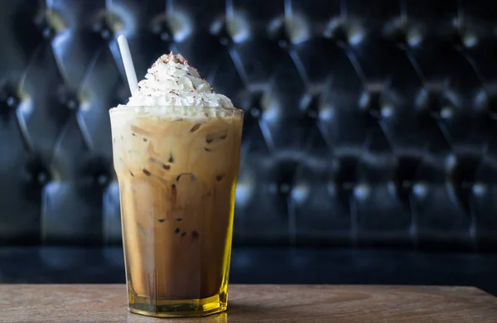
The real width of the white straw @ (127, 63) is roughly 0.7 cm.
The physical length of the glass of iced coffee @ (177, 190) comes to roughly 17.6 cm.
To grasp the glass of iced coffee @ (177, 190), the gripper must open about 7.7 cm.
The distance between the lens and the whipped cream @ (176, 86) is 59.9 cm.
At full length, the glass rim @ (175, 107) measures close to 9.2 cm.
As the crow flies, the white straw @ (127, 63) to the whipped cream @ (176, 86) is 4.6 cm.
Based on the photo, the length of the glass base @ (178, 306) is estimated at 6.6 cm.
